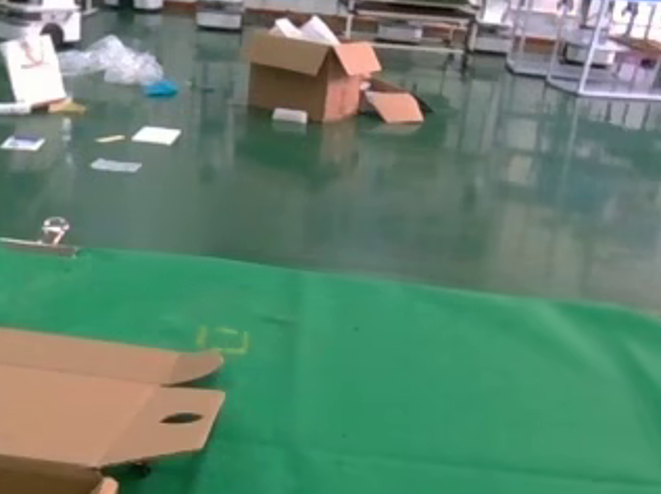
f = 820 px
**Question:** Which is more close to camera, pixel (182,107) or pixel (28,169)?
**Answer:** It's pixel (28,169).

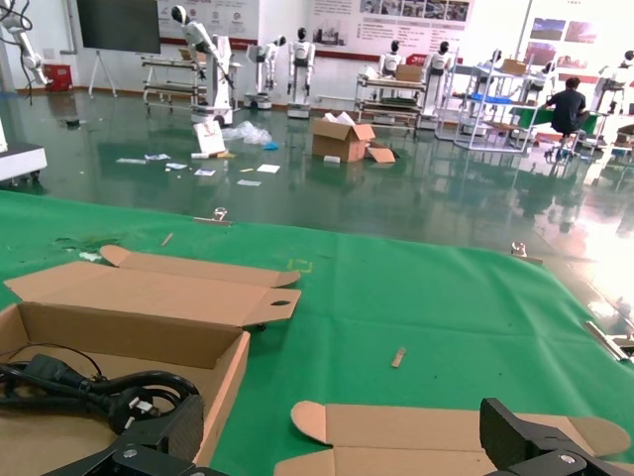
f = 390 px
**Question:** Which is more close to camera, pixel (620,256) or pixel (319,34)?
**Answer:** It's pixel (620,256).

